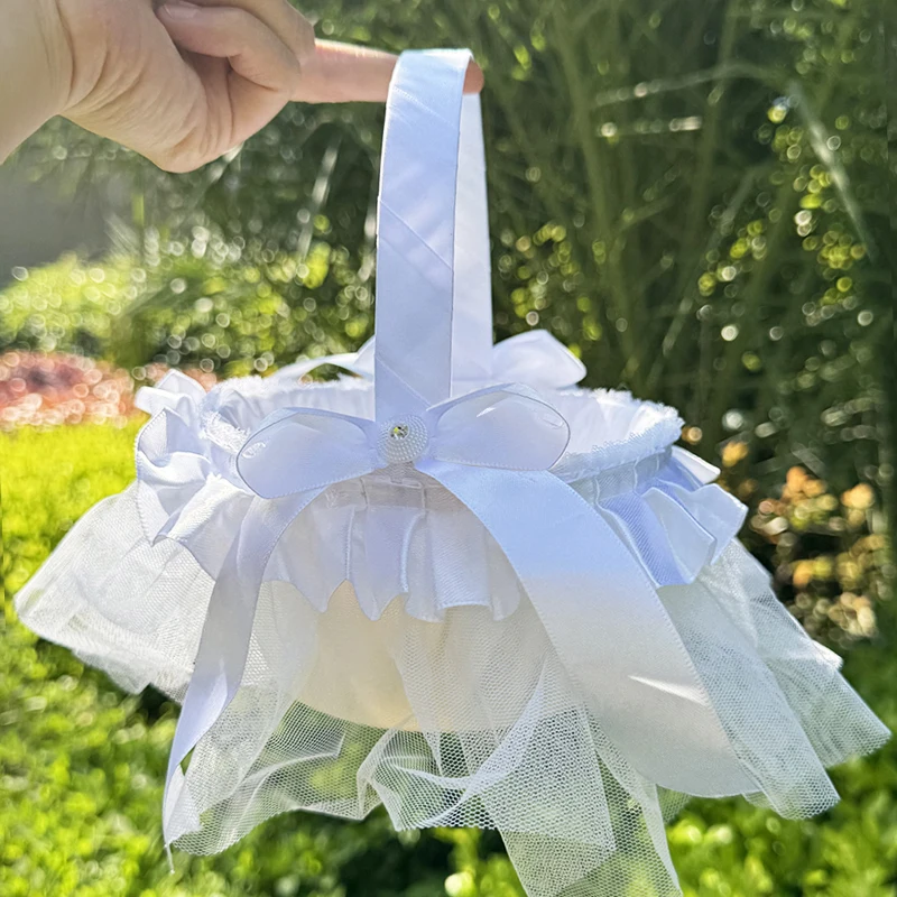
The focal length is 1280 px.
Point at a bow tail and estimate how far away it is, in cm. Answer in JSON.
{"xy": [227, 639], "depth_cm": 42.5}
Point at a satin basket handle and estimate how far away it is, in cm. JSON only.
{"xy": [432, 236], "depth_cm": 41.0}
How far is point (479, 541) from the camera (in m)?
0.424
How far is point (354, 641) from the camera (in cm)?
44.1
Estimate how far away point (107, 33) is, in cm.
46.3
